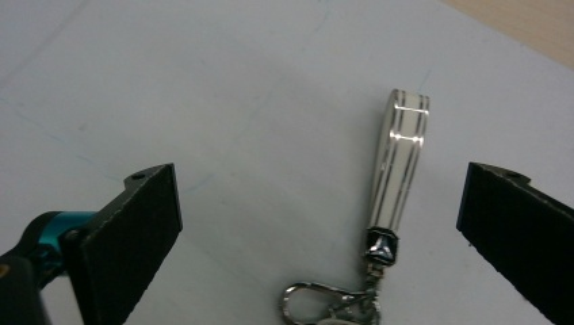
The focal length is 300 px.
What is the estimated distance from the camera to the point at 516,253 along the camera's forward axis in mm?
74

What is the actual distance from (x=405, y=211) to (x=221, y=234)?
0.095 m

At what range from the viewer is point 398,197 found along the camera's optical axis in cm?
14.7

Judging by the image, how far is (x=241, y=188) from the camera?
15.3 centimetres

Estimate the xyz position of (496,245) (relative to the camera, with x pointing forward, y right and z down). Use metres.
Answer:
(0.080, 0.057, 0.023)

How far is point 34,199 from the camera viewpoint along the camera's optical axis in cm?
14.9

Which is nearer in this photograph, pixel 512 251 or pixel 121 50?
pixel 512 251

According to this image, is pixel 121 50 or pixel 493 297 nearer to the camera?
pixel 493 297

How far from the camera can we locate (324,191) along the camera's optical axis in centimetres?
15.4

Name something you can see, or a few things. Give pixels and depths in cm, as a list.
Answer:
- keychain (398, 163): 14.9 cm

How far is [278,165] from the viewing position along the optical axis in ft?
0.515

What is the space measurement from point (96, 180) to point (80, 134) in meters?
0.029

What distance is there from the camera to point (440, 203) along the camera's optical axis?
154 mm

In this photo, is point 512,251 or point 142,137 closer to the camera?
point 512,251

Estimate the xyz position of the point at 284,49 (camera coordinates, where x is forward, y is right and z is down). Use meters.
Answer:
(0.176, -0.001, -0.068)

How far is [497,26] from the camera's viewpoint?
18.8 cm

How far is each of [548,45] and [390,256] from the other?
0.570 ft

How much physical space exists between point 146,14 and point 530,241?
0.213 meters
